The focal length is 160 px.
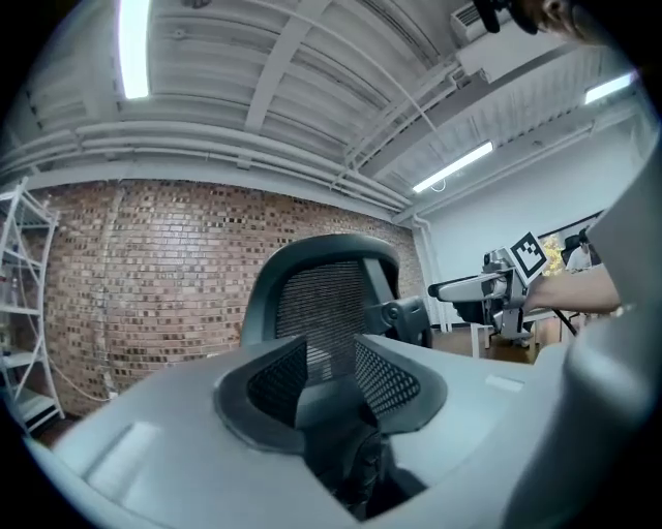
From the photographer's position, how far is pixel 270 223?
1559mm

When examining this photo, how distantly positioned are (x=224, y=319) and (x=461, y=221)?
3.99 meters

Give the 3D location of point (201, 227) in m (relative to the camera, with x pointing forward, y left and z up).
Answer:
(1.143, 1.163, 0.324)

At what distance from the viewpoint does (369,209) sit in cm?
264.1

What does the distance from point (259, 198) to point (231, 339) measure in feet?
4.64

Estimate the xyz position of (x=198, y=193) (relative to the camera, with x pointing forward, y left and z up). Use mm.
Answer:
(1165, 1290, 682)

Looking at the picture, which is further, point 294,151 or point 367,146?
point 367,146

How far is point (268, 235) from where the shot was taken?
151.6cm

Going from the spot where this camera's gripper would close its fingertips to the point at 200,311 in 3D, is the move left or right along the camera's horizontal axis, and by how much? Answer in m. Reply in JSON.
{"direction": "left", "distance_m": 1.059}

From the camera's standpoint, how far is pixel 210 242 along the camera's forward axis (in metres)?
1.17

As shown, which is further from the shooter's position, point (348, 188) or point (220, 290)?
point (348, 188)

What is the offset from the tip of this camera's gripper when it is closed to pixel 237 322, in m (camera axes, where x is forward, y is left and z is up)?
(1.050, 0.802, -0.448)

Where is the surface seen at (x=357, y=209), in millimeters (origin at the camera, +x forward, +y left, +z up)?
(2426, -422, 887)

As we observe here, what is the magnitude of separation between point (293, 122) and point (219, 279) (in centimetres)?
177.4

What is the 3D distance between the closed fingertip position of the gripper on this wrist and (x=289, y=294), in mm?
81

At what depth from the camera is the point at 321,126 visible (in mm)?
1451

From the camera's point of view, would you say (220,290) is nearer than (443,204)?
Yes

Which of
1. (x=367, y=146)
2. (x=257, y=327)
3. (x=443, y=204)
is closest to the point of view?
(x=257, y=327)

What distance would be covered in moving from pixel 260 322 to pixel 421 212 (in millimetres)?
3431

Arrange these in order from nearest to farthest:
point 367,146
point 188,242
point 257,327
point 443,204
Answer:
point 257,327 → point 188,242 → point 367,146 → point 443,204

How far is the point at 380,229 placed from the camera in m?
2.71

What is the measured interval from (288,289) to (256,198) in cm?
171.8

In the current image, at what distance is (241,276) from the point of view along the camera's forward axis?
50.28 inches

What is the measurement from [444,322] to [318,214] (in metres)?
3.09

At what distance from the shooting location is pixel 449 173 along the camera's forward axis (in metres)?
1.62

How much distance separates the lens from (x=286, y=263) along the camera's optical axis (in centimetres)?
16.1

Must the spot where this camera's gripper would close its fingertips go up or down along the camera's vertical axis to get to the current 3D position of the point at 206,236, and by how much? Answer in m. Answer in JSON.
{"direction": "up", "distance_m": 0.301}
